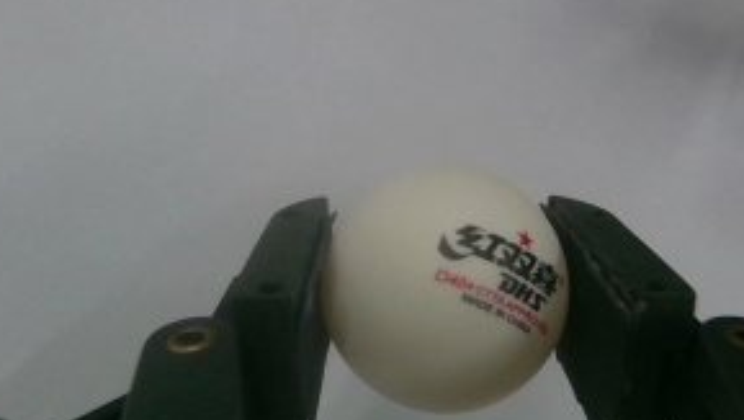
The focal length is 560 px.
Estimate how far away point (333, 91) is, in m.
0.226
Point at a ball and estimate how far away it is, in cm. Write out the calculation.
Position in the image: (446, 287)
Endpoints: (445, 168), (445, 410)
Span in pixels = 410 - 168 = 242 px
Actual span ≈ 3.3 cm
Depth = focal length × actual span / span in pixels = 560 × 3.3 / 242 = 7.6 cm
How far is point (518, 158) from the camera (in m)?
0.226
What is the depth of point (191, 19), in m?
0.233
